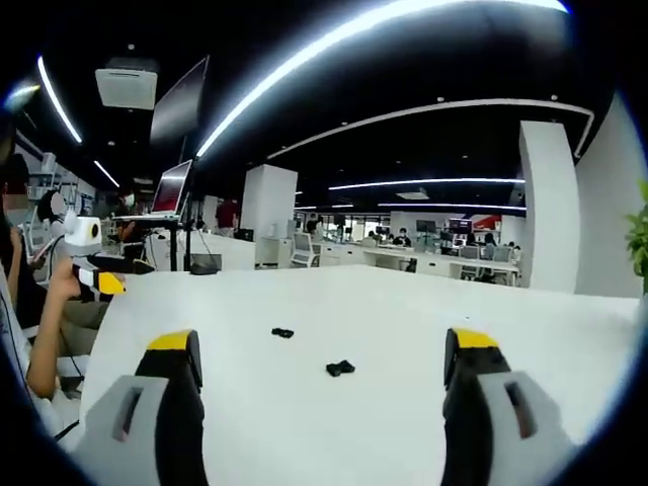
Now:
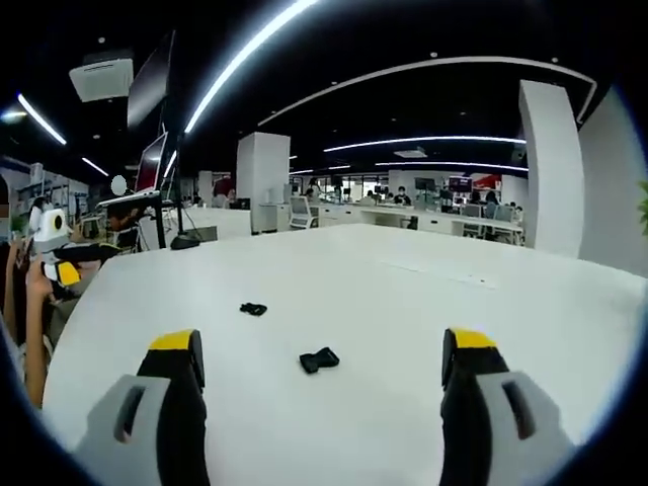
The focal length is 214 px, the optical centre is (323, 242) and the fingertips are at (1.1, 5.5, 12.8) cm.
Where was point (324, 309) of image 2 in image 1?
[338, 335]
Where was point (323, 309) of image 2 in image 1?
[337, 335]
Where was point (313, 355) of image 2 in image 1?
[336, 365]
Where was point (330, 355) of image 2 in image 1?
[347, 365]
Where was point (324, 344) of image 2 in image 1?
[343, 357]
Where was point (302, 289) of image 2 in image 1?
[317, 320]
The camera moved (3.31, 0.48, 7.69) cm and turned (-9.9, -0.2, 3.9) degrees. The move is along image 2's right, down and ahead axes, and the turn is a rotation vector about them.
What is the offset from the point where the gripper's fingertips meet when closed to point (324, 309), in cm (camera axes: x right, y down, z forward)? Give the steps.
In image 1: (338, 335)
Lens distortion: too large to triangulate
Depth by eye ≈ 26.9 cm
Right of the camera ≈ 0.1 cm
Down from the camera ≈ 8.7 cm
From the fingertips = (right, down, depth) - fingertips = (0.1, 8.7, 26.9) - (1.1, 5.5, 12.8) = (-1.0, 3.2, 14.1) cm
Would closing now pinch that exact spot? no
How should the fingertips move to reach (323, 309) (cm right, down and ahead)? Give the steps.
In image 1: (337, 335)
Lens distortion: too large to triangulate
Depth by eye ≈ 26.9 cm
Right of the camera ≈ 0.0 cm
Down from the camera ≈ 8.7 cm
From the fingertips = (right, down, depth) - fingertips = (0.0, 8.7, 26.9) - (1.1, 5.5, 12.8) = (-1.1, 3.2, 14.1) cm
Would closing now pinch that exact spot? no
